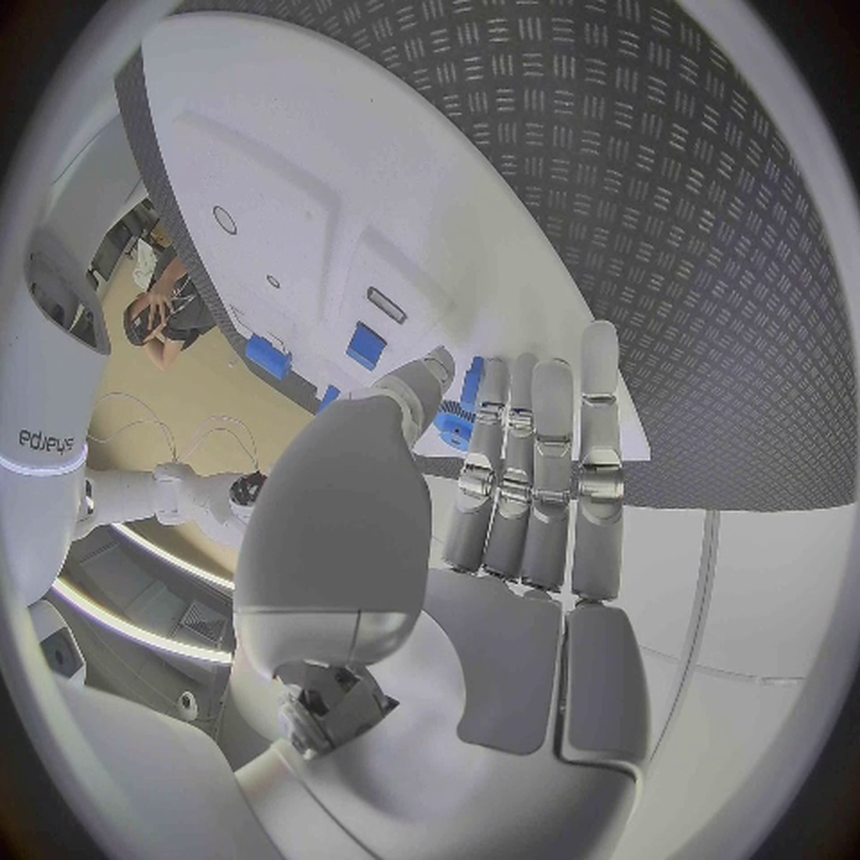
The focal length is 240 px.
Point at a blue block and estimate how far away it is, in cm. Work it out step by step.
Position in the image: (366, 348)
Opposite edges: (352, 339), (381, 354)
Apparent size = √((381 - 352)² + (354 - 339)²) = 33 px
Physical size ≈ 2.0 cm
Distance from the camera = focal length · physical size / apparent size = 240 · 2.0 / 33 = 14.5 cm
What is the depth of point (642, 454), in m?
0.140
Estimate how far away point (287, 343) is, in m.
0.210
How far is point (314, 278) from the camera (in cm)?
12.7
